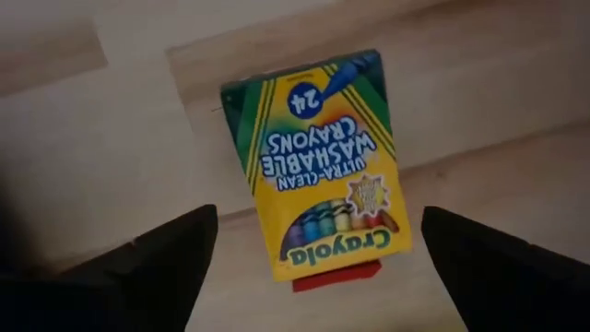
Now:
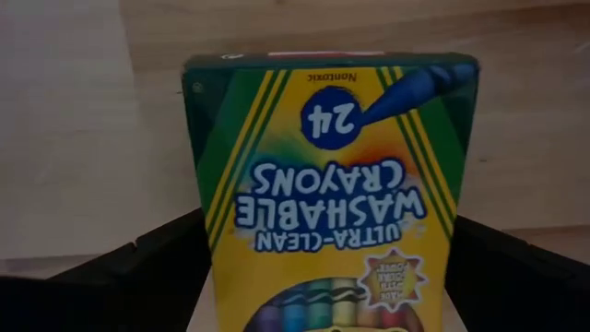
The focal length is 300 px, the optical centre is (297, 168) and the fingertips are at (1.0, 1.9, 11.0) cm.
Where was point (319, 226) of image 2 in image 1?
[313, 167]
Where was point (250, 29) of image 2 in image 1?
[247, 63]
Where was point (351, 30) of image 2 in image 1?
[304, 52]
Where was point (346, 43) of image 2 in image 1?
[305, 58]
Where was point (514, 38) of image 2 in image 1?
[406, 33]
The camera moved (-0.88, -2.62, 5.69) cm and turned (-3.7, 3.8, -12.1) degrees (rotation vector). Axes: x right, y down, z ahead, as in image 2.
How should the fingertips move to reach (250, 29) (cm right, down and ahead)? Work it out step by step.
In image 1: (247, 63)
Lens distortion: small
Without the rotation = (247, 63) rotated by (3.7, -3.8, 12.1) degrees = (251, 29)
Shift in x = 251 − 250 = 1 px, too small to triangulate
Depth by eye ≈ 9.2 cm
Right of the camera = (x − centre x) × depth / focal length = (250 − 297) × 9.2 / 300 = -1.4 cm
Down from the camera = (y − centre y) × depth / focal length = (29 − 168) × 9.2 / 300 = -4.3 cm
Offset = (right, down, depth) − fingertips = (-1.4, -4.3, 9.2) − (1.0, 1.9, 11.0) = (-2.4, -6.2, -1.8) cm
Between the fingers? no
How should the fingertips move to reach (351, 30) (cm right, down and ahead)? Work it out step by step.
In image 1: (304, 52)
Lens distortion: small
Without the rotation = (304, 52) rotated by (3.7, -3.8, 12.1) degrees = (311, 32)
Shift in x = 311 − 351 = -40 px
Pixels from centre = 311 − 297 = 14 px
Depth = (focal length × move right − pixels from centre × move ahead) / shift = (300 × (-0.88) − 14 × 5.69) / (-40) = (-264 − 79.66) / (-40) = -343.66 / (-40) = 8.6 cm
Right of the camera = (x − centre x) × depth / focal length = (351 − 297) × 8.6 / 300 = 1.5 cm
Down from the camera = (y − centre y) × depth / focal length = (30 − 168) × 8.6 / 300 = -4.0 cm
Offset = (right, down, depth) − fingertips = (1.5, -4.0, 8.6) − (1.0, 1.9, 11.0) = (0.5, -5.9, -2.4) cm
Between the fingers? no
